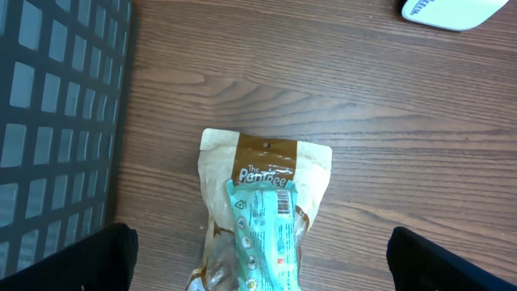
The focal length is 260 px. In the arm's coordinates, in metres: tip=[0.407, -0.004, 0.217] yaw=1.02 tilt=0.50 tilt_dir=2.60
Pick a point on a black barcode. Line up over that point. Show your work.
Black barcode: at (283, 193)
Where the gripper would land: (259, 185)
Offset right in the image: about 0.025 m
Offset up in the image: about -0.010 m
Image right, in the arm's axes = (cos(yaw), sin(yaw)) = (cos(1.02), sin(1.02)) = (0.523, 0.852)
Image up, in the arm's axes = (-sin(yaw), cos(yaw)) = (-0.852, 0.523)
Move = offset right * image right + offset up * image up = 0.025 * (0.523, 0.852) + (-0.010) * (-0.852, 0.523) = (0.022, 0.016) m
Goal = tip + move = (0.407, -0.004) + (0.022, 0.016) = (0.429, 0.012) m
Distance to move = sqrt(0.022^2 + 0.016^2) = 0.027 m
Lined up before the move (within 0.02 m)? 0.027 >= 0.02, so no
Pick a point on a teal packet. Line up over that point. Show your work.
Teal packet: at (262, 202)
Where the gripper would land: (259, 185)
Offset right in the image: about 0.003 m
Offset up in the image: about -0.017 m
Image right, in the arm's axes = (cos(yaw), sin(yaw)) = (cos(1.02), sin(1.02)) = (0.523, 0.852)
Image up, in the arm's axes = (-sin(yaw), cos(yaw)) = (-0.852, 0.523)
Move = offset right * image right + offset up * image up = 0.003 * (0.523, 0.852) + (-0.017) * (-0.852, 0.523) = (0.016, -0.006) m
Goal = tip + move = (0.407, -0.004) + (0.016, -0.006) = (0.423, -0.010) m
Distance to move = sqrt(0.016^2 + (-0.006)^2) = 0.017 m
Lined up before the move (within 0.02 m)? 0.017 < 0.02, so yes
